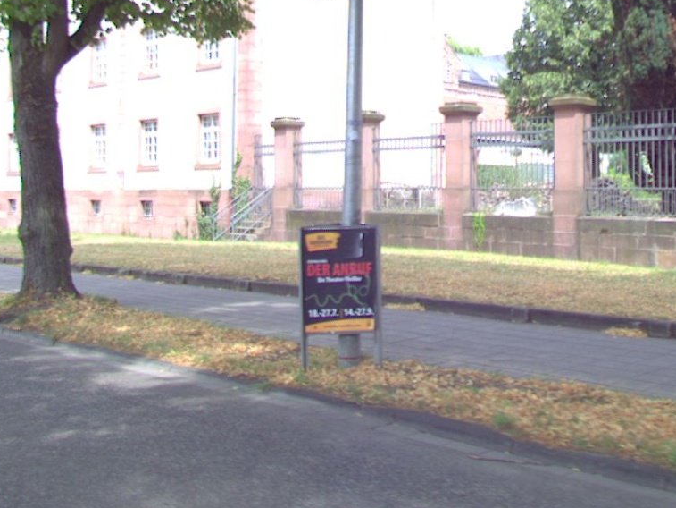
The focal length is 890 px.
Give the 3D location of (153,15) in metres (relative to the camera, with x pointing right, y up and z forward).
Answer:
(-2.42, 3.07, 11.87)

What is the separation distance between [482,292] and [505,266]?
5.32m

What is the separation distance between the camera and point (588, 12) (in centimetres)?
3701

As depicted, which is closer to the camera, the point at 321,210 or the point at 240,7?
the point at 240,7

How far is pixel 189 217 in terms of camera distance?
103ft

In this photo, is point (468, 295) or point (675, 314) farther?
point (468, 295)

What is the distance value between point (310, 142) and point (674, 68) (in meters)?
15.0

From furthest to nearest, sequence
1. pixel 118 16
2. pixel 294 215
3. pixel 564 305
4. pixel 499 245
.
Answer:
pixel 294 215 → pixel 499 245 → pixel 118 16 → pixel 564 305

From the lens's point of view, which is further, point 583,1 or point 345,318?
point 583,1

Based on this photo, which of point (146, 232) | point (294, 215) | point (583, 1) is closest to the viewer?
point (294, 215)

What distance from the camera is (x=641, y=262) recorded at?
18.6 m

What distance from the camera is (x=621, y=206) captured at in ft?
74.9

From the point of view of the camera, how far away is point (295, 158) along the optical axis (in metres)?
27.6

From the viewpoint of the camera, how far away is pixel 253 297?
1357 cm

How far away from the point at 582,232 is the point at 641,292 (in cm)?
801

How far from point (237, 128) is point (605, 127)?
13482 millimetres

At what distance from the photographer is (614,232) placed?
19.1m

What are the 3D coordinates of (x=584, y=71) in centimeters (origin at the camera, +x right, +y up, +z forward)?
(1091, 784, 3807)

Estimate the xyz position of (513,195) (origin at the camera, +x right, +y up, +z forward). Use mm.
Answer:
(4845, 1572, 24191)

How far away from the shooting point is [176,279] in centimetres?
1556

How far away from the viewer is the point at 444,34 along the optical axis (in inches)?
1384

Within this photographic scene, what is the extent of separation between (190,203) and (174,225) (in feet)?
4.09

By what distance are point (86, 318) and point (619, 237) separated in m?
12.4
